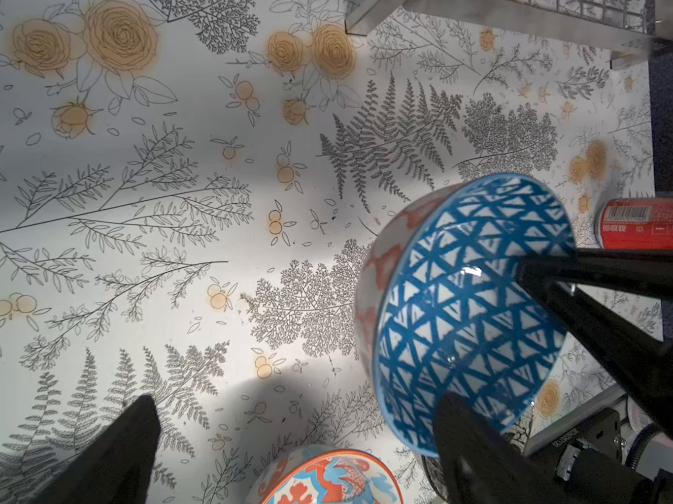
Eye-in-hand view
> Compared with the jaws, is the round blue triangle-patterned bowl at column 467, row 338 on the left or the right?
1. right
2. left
1
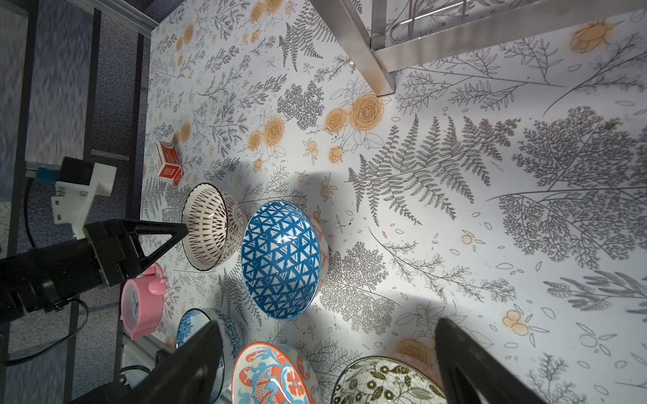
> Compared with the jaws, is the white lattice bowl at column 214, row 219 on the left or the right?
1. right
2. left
2
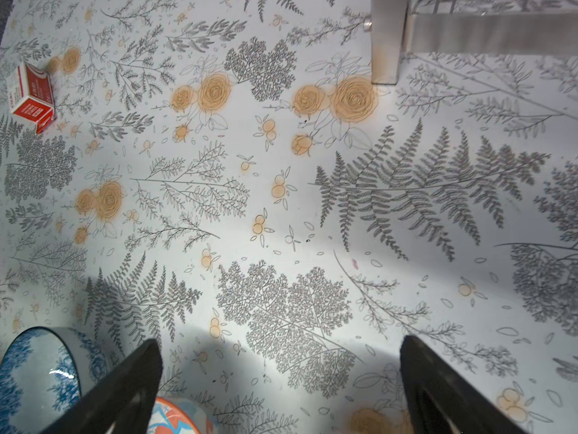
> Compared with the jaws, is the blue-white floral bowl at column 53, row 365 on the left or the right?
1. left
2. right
1
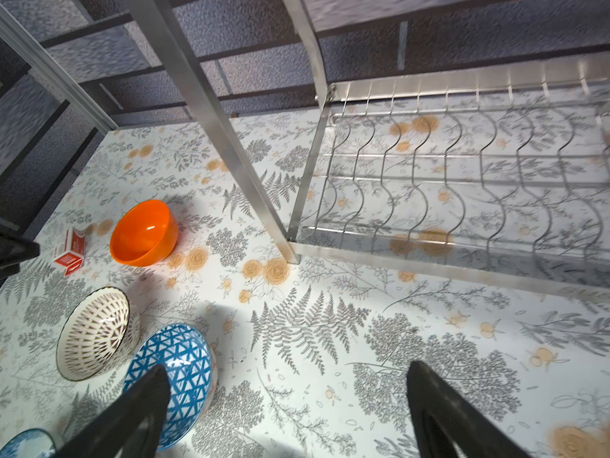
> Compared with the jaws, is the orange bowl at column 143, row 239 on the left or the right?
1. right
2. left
2
